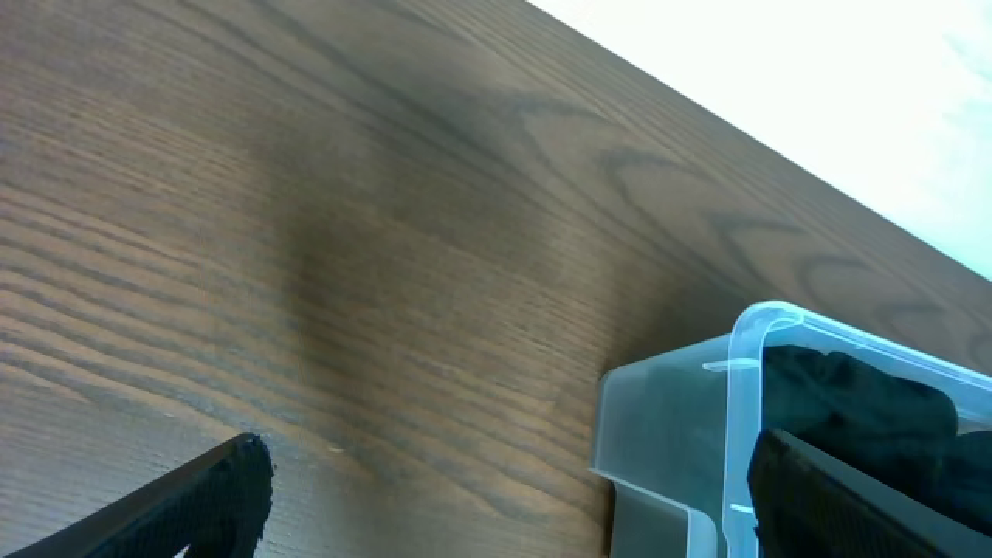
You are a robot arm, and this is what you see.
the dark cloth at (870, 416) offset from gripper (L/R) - Right 19 cm.
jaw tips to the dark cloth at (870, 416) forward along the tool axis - 13 cm.
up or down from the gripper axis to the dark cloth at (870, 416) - Down.
